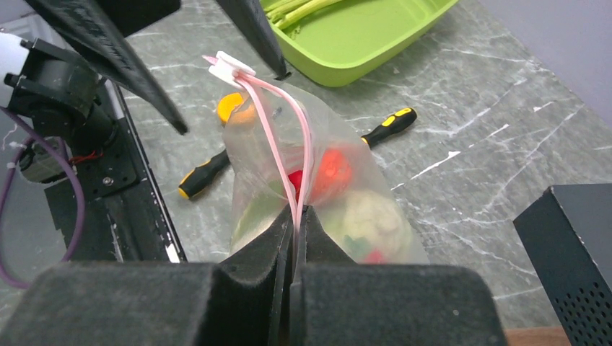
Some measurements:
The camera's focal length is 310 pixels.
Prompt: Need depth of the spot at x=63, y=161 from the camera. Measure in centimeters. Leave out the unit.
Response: 35.1

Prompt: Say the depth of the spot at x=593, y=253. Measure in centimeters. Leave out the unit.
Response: 16.0

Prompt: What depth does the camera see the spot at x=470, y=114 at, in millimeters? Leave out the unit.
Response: 527

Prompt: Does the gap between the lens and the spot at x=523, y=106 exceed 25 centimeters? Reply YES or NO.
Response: YES

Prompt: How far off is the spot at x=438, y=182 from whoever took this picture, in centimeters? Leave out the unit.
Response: 47.2

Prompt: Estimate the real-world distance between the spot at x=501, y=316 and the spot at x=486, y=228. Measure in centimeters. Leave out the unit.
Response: 11.5

